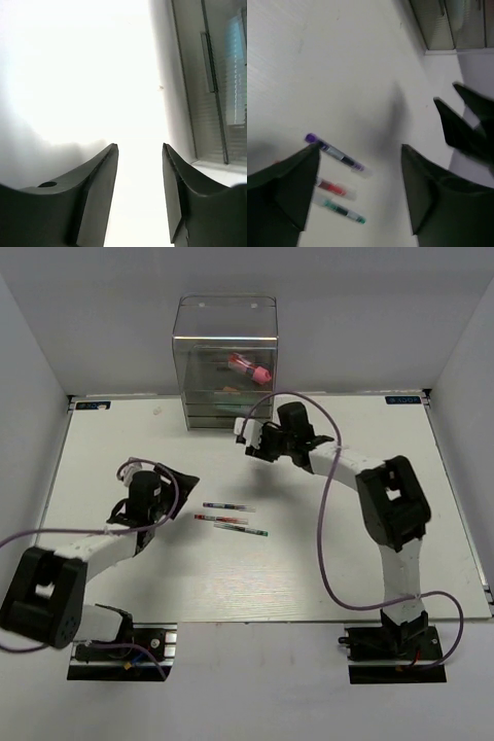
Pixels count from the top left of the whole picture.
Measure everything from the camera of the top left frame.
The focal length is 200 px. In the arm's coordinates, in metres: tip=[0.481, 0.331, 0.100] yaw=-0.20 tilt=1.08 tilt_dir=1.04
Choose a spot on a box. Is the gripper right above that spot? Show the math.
Box: pixel (230, 82)
Spot straight below the gripper: (104, 148)
Gap right in the image ≈ 0.103 m
Gap up in the image ≈ 0.068 m
Image right, in the arm's axes = (cos(yaw), sin(yaw)) = (cos(-0.20), sin(-0.20)) = (0.980, -0.199)
Image up, in the arm's axes = (-sin(yaw), cos(yaw)) = (0.199, 0.980)
Move = gap right × image right + gap up × image up = 0.103 × (0.980, -0.199) + 0.068 × (0.199, 0.980) = (0.114, 0.046) m
Target = tip + move = (0.481, 0.331) + (0.114, 0.046) = (0.595, 0.377) m
Distance to move = √(0.114² + 0.046²) = 0.123 m
Lined up (within 0.02 m)? 0.123 ≥ 0.02, so no
